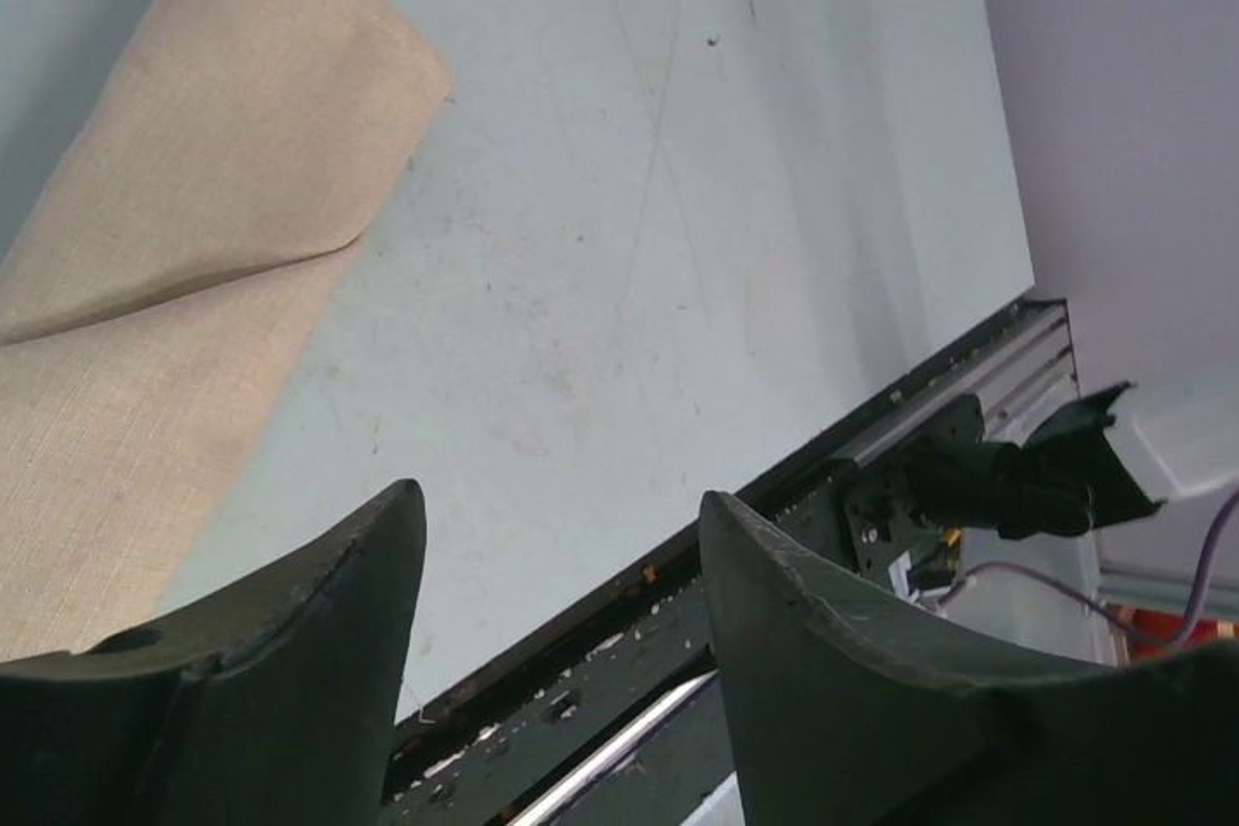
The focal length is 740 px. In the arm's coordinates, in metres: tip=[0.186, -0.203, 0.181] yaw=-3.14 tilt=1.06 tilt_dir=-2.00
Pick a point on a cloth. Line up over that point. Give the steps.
Cloth: at (54, 474)
Spot straight below the gripper: (301, 474)
Error right in the image ~ -0.082 m
Error up in the image ~ 0.003 m
Image right, in the arm's axes = (cos(yaw), sin(yaw)) = (cos(-3.14), sin(-3.14)) = (-1.000, -0.002)
Image up, in the arm's axes = (-sin(yaw), cos(yaw)) = (0.002, -1.000)
Move = error right * image right + error up * image up = -0.082 * (-1.000, -0.002) + 0.003 * (0.002, -1.000) = (0.082, -0.003) m
Goal = tip + move = (0.186, -0.203) + (0.082, -0.003) = (0.268, -0.206) m
Distance to move = sqrt(0.082**2 + (-0.003)**2) = 0.082 m
Lined up before the move (within 0.02 m)? 0.082 >= 0.02, so no
